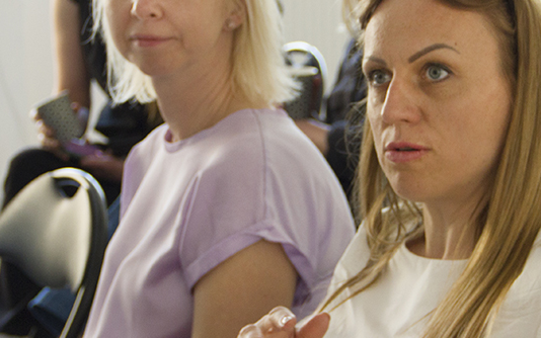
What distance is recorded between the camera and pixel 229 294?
1.45 meters

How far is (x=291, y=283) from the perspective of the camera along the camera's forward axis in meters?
1.50

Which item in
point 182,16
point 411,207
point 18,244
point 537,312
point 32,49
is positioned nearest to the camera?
point 537,312

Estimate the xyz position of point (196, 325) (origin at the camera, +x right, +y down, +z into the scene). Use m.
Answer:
(-0.10, 0.22, 1.46)

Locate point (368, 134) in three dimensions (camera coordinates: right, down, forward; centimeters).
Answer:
(13, -5, 137)

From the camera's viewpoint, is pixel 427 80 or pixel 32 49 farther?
pixel 32 49

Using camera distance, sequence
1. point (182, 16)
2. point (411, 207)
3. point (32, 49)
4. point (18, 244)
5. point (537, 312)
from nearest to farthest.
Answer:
point (537, 312) → point (411, 207) → point (182, 16) → point (18, 244) → point (32, 49)

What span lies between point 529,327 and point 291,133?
69 cm

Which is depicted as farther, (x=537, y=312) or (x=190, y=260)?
(x=190, y=260)

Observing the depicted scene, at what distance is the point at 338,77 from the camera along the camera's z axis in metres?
3.37

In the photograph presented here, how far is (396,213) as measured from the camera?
135 cm

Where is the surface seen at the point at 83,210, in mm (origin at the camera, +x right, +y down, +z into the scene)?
(-337, 78, 1965)

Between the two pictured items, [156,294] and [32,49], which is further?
[32,49]

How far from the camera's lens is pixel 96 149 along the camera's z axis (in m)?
3.13

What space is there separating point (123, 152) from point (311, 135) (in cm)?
66

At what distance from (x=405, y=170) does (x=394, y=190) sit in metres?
0.07

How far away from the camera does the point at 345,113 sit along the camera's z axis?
3.03m

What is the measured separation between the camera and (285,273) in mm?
1487

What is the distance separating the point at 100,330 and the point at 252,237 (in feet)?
1.09

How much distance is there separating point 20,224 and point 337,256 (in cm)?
84

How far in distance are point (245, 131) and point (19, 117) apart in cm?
397

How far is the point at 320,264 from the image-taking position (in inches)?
60.7

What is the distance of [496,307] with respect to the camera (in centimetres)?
106
